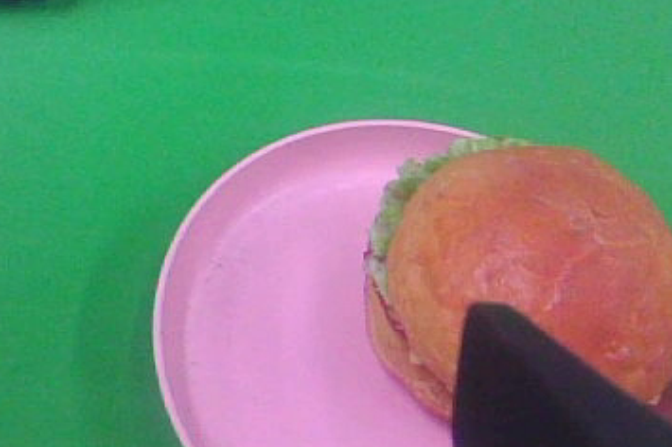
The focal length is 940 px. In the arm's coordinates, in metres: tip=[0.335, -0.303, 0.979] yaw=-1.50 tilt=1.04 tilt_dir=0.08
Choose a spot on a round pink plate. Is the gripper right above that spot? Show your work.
Round pink plate: at (264, 339)
Going straight down, the gripper lands: below the image
Error right in the image ≈ 0.029 m
Error up in the image ≈ 0.120 m
Image right, in the arm's axes = (cos(yaw), sin(yaw)) = (cos(-1.50), sin(-1.50)) = (0.071, -0.997)
Image up, in the arm's axes = (-sin(yaw), cos(yaw)) = (0.997, 0.071)
Move = error right × image right + error up × image up = 0.029 × (0.071, -0.997) + 0.120 × (0.997, 0.071) = (0.122, -0.020) m
Target = tip + move = (0.335, -0.303) + (0.122, -0.020) = (0.457, -0.323) m
Length of the move = √(0.122² + (-0.020)²) = 0.124 m
Lined up (within 0.02 m)? 0.124 ≥ 0.02, so no
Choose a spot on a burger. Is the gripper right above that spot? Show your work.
Burger: at (530, 262)
Going straight down, the gripper lands: below the image
Error right in the image ≈ 0.109 m
Error up in the image ≈ 0.103 m
Image right, in the arm's axes = (cos(yaw), sin(yaw)) = (cos(-1.50), sin(-1.50)) = (0.071, -0.997)
Image up, in the arm's axes = (-sin(yaw), cos(yaw)) = (0.997, 0.071)
Move = error right × image right + error up × image up = 0.109 × (0.071, -0.997) + 0.103 × (0.997, 0.071) = (0.110, -0.101) m
Target = tip + move = (0.335, -0.303) + (0.110, -0.101) = (0.445, -0.404) m
Length of the move = √(0.110² + (-0.101)²) = 0.149 m
Lined up (within 0.02 m)? 0.149 ≥ 0.02, so no
